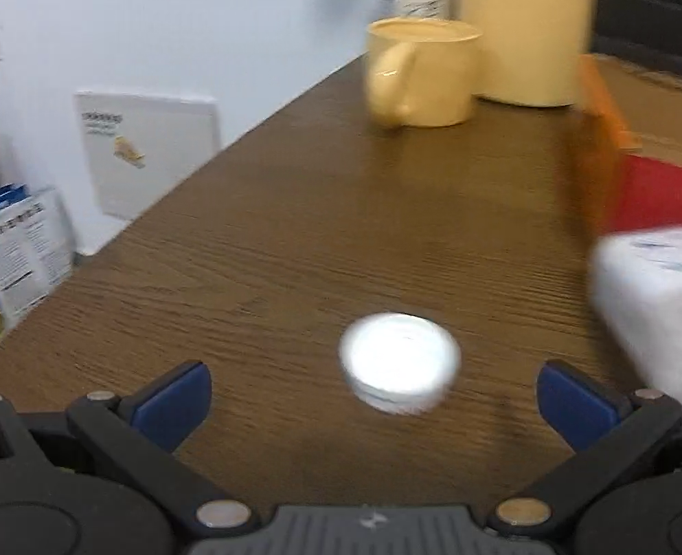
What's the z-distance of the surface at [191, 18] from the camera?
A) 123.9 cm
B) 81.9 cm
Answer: B
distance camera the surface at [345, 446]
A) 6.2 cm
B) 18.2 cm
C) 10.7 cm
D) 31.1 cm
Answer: B
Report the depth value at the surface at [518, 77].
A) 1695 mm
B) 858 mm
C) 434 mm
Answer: C
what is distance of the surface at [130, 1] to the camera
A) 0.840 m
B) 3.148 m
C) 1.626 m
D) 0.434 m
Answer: A
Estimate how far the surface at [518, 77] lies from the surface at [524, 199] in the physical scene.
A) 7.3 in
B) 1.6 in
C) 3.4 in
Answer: A
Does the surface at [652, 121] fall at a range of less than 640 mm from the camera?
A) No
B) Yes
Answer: B
